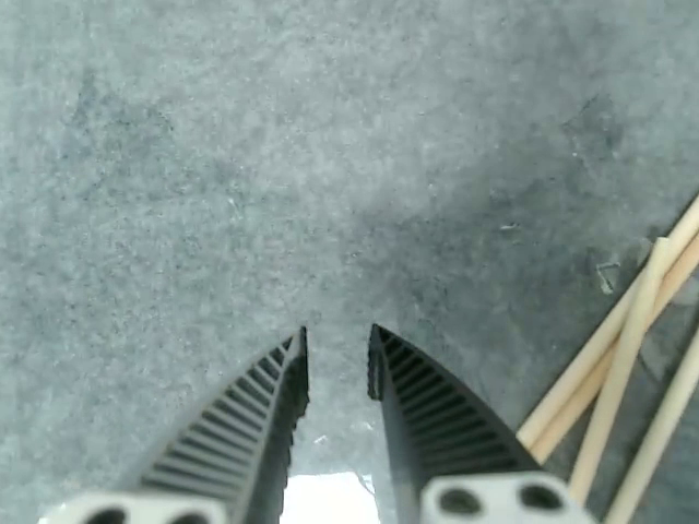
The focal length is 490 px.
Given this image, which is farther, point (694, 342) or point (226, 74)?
point (226, 74)

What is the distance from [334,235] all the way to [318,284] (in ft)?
0.063

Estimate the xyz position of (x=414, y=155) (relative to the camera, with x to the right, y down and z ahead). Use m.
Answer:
(0.024, -0.039, 0.179)

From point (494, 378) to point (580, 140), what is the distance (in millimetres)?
87

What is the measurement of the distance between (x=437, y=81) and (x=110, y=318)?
154 mm

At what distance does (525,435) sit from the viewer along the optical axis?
0.163 metres

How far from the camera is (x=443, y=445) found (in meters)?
0.087

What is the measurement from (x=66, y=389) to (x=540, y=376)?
0.177m

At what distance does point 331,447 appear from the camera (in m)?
0.175

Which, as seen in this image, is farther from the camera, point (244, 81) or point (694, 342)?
point (244, 81)

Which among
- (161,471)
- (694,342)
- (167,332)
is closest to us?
(161,471)

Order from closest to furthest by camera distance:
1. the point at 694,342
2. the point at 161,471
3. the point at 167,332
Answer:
1. the point at 161,471
2. the point at 694,342
3. the point at 167,332

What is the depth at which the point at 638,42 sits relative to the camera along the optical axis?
6.71 inches

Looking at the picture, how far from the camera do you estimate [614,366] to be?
6.28 inches

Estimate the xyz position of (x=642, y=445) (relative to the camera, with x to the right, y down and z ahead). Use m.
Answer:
(0.094, 0.059, 0.158)

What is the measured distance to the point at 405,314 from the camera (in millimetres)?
175

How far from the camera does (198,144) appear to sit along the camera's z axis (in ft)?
0.635

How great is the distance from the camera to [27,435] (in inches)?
7.67

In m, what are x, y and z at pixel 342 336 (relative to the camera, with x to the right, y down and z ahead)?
(-0.002, 0.027, 0.178)

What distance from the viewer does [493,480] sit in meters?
0.076

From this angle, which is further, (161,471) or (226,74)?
(226,74)

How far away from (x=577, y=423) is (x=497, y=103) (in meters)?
0.113

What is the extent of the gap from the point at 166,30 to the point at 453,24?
0.374ft
